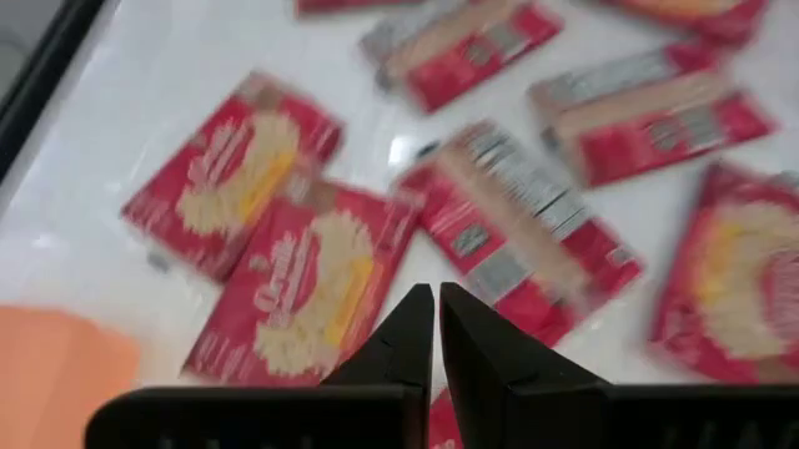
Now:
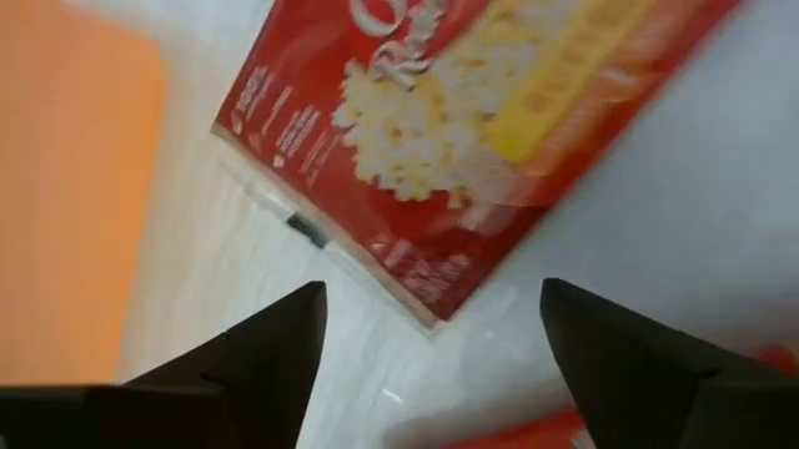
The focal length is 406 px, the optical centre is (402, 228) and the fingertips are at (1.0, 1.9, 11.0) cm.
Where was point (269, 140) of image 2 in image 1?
[218, 368]
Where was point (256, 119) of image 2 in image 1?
[213, 358]
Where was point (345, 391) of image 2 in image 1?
out of view
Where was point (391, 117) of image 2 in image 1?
[280, 341]
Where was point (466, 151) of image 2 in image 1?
[316, 347]
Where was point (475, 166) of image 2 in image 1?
[321, 352]
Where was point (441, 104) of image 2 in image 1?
[301, 330]
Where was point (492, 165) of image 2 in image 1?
[328, 350]
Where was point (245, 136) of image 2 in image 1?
[205, 369]
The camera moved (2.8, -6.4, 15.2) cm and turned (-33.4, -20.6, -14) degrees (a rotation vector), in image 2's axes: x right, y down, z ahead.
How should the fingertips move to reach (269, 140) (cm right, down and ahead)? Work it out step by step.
Same point in image 1: (218, 368)
Lens distortion: small
Without the rotation = (218, 368) rotated by (33.4, 20.6, 14) degrees = (380, 95)
Disparity in x = 380 − 269 = 111 px
Pixels from centre = 380 − 402 = -22 px
Depth = (focal length × move right − pixels from centre × move ahead) ÷ disparity = (406 × 2.8 − (-22) × 15.2) ÷ 111 = (1136.8 − (-334.4)) ÷ 111 = 1471.2 ÷ 111 = 13.3 cm
Right of the camera = (x − centre x) × depth ÷ focal length = (269 − 402) × 13.3 ÷ 406 = -4.4 cm
Down from the camera = (y − centre y) × depth ÷ focal length = (140 − 228) × 13.3 ÷ 406 = -2.9 cm
From the fingertips = (right, down, depth) − fingertips = (-4.4, -2.9, 13.3) − (1.0, 1.9, 11.0) = (-5.4, -4.8, 2.3) cm
Is that point where the fingertips would close? no
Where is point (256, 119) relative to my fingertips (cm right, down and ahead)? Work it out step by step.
Same point in image 1: (213, 358)
Lens distortion: small
Without the rotation = (213, 358) rotated by (33.4, 20.6, 14) degrees = (377, 84)
Disparity in x = 377 − 256 = 121 px
Pixels from centre = 377 − 402 = -25 px
Depth = (focal length × move right − pixels from centre × move ahead) ÷ disparity = (406 × 2.8 − (-25) × 15.2) ÷ 121 = (1136.8 − (-380)) ÷ 121 = 1516.8 ÷ 121 = 12.5 cm
Right of the camera = (x − centre x) × depth ÷ focal length = (256 − 402) × 12.5 ÷ 406 = -4.5 cm
Down from the camera = (y − centre y) × depth ÷ focal length = (119 − 228) × 12.5 ÷ 406 = -3.4 cm
From the fingertips = (right, down, depth) − fingertips = (-4.5, -3.4, 12.5) − (1.0, 1.9, 11.0) = (-5.5, -5.3, 1.5) cm
Is that point where the fingertips would close? no
